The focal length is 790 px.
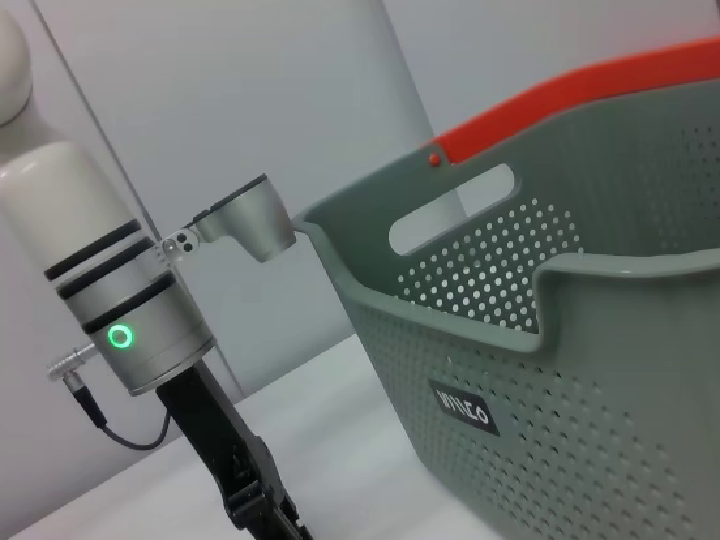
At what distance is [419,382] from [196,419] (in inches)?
4.88

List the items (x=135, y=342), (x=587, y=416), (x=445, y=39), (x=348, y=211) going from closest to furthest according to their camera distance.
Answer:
(x=587, y=416) < (x=135, y=342) < (x=348, y=211) < (x=445, y=39)

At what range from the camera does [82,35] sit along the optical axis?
2.369 ft

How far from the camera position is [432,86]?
773mm

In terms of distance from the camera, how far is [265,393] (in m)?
0.789

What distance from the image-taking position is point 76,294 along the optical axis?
0.392 metres

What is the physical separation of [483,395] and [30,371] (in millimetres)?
541

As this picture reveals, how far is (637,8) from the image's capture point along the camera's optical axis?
0.527 meters

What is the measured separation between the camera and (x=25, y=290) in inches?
29.13

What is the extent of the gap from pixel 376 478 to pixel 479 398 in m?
0.224

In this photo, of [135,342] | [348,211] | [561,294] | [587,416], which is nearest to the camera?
[561,294]

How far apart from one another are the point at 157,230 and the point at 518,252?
14.60 inches

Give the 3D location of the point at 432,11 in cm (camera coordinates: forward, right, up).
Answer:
(71.7, 6.5, 23.3)

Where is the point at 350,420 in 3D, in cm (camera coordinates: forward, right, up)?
(65.7, -0.8, -12.6)

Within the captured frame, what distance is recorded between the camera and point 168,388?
1.397ft

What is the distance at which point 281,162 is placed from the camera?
803 mm

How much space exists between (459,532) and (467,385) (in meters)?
0.145

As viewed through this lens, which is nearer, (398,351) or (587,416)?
(587,416)

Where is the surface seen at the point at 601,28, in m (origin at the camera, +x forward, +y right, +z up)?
(0.560, 0.170, 0.170)

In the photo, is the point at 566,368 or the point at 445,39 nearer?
the point at 566,368

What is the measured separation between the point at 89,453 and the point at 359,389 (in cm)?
28.3

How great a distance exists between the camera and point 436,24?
0.721 m
